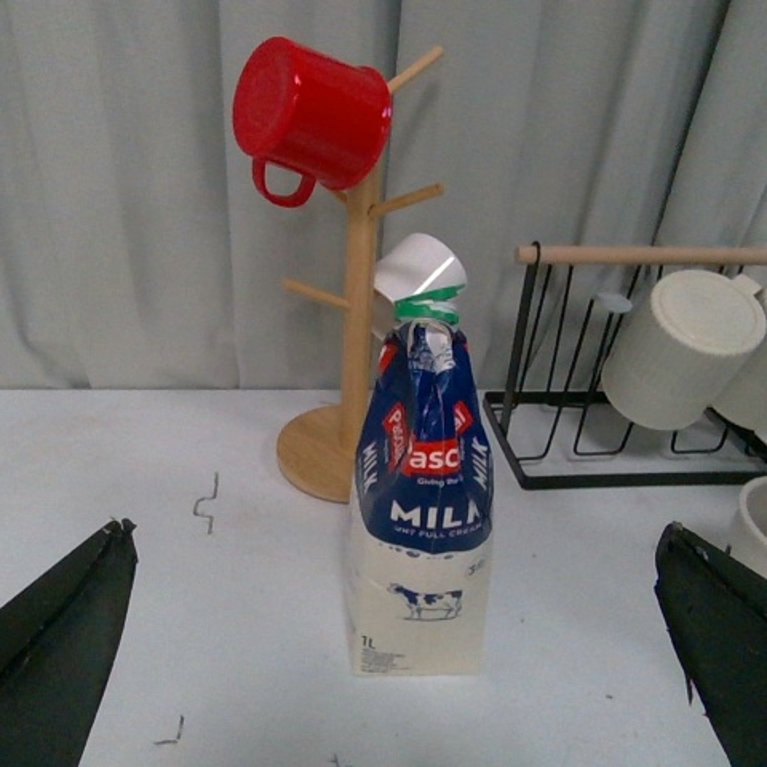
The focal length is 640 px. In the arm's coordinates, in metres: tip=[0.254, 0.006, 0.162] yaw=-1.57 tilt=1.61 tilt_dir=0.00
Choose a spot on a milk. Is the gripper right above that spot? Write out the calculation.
Milk: pixel (421, 512)
Going straight down, the gripper lands: below the picture
Offset right in the picture ≈ 0.038 m
Offset up in the picture ≈ 0.153 m
Picture right, in the arm's axes = (cos(yaw), sin(yaw)) = (cos(-1.57), sin(-1.57)) = (0.001, -1.000)
Picture up, in the arm's axes = (-sin(yaw), cos(yaw)) = (1.000, 0.001)
Move = offset right × picture right + offset up × picture up = 0.038 × (0.001, -1.000) + 0.153 × (1.000, 0.001) = (0.153, -0.038) m
Goal = tip + move = (0.254, 0.006) + (0.153, -0.038) = (0.407, -0.032) m
Length of the move = √(0.153² + (-0.038)²) = 0.158 m
Lined up (within 0.02 m)? 0.158 ≥ 0.02, so no
